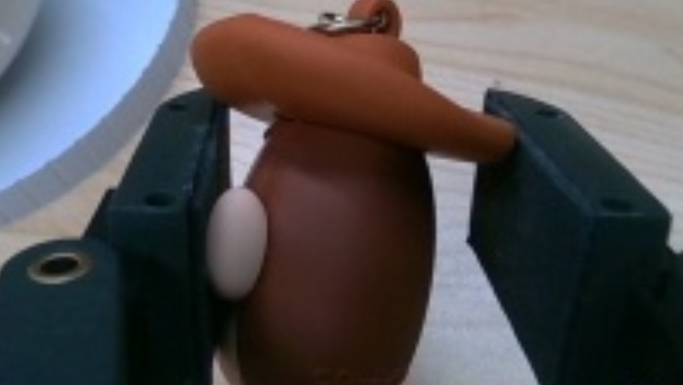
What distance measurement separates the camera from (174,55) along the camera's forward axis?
233mm

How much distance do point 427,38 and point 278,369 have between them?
164mm

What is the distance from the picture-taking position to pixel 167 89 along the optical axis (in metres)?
0.233

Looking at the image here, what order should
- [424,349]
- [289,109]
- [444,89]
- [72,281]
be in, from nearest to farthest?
[72,281]
[289,109]
[424,349]
[444,89]

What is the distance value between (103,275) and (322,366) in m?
0.031

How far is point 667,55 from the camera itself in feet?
0.720

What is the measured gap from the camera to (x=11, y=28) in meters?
0.193

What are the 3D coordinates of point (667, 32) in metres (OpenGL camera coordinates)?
(0.098, 0.049, -0.224)

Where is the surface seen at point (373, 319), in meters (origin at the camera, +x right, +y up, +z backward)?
(0.004, -0.015, -0.089)

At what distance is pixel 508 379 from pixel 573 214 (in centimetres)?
11.0

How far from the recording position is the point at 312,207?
8.8 cm

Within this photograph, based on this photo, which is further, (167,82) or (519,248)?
(167,82)

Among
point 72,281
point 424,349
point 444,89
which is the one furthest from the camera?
point 444,89

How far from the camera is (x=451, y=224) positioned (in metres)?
0.201

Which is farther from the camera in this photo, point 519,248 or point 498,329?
point 498,329

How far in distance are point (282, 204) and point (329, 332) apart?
0.053 feet

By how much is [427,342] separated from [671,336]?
0.117 m

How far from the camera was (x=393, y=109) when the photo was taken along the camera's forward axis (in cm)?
8.6

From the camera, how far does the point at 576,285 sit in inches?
3.12

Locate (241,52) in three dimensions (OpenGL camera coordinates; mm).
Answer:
(-12, 16, -84)

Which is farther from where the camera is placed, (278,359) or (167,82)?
(167,82)

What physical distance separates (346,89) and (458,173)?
127 mm

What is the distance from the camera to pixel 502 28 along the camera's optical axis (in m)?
0.231
